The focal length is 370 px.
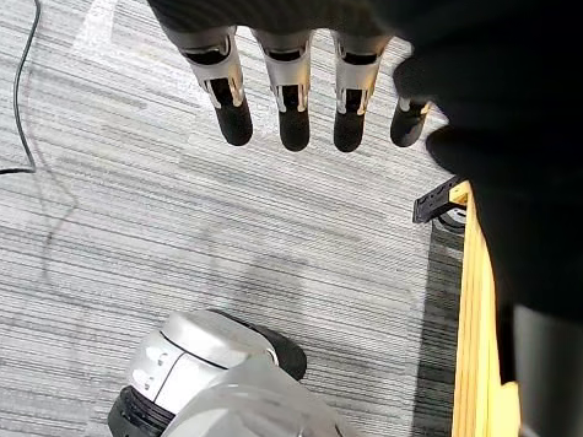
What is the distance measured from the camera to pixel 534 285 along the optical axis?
5.9cm

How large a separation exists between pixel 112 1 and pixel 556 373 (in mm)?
827

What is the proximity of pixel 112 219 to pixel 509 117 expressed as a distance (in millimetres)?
619

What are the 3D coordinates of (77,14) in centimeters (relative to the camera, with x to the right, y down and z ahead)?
(-36.7, -35.3, 65.7)

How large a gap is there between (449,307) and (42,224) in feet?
2.27

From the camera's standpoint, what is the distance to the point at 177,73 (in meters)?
0.67

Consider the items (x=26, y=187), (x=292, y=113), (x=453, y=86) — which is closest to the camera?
(x=453, y=86)

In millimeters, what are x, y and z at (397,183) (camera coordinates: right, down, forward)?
(214, -70, 732)

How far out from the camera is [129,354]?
0.55 m

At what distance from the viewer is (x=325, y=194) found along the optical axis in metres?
0.69

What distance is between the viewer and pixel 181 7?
84 mm

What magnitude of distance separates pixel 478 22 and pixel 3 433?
661mm

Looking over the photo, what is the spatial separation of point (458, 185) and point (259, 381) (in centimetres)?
51.0

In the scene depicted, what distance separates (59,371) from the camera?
527 millimetres

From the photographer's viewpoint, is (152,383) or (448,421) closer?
(152,383)

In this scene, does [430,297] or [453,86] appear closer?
[453,86]

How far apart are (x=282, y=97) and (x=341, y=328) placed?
533 mm

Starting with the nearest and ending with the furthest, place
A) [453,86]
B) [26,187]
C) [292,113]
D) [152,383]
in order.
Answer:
[453,86] < [292,113] < [152,383] < [26,187]

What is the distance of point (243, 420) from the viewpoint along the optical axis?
16.5 centimetres

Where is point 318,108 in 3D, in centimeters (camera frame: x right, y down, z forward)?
(5.5, -21.9, 73.0)

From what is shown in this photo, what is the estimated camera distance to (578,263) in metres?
0.05

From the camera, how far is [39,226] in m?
0.56
